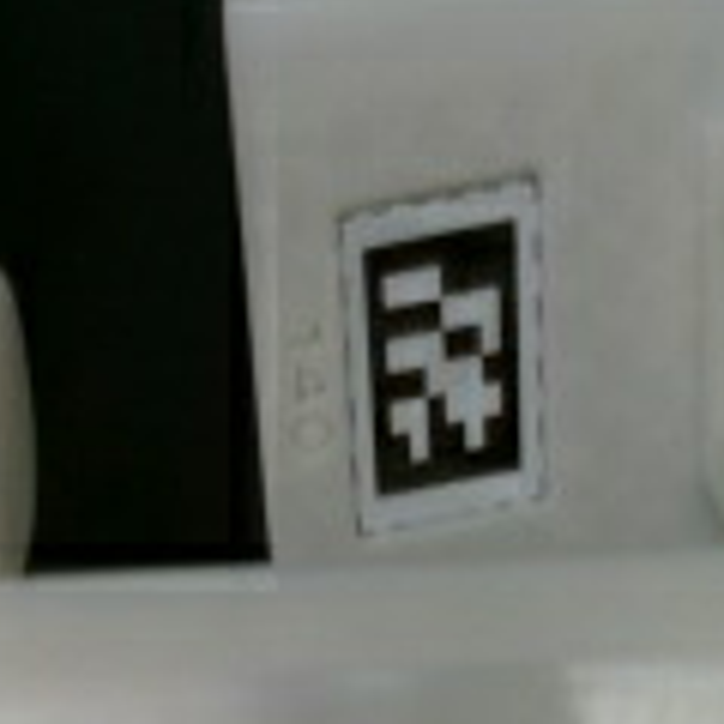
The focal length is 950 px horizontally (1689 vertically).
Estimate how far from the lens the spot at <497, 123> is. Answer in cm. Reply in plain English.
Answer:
The spot at <497, 123> is at a depth of 12.3cm.
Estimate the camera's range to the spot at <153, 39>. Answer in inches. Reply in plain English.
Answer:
The range from the camera to the spot at <153, 39> is 5.1in.
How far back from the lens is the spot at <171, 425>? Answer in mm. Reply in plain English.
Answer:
The estimated depth of the spot at <171, 425> from the camera is 139mm.
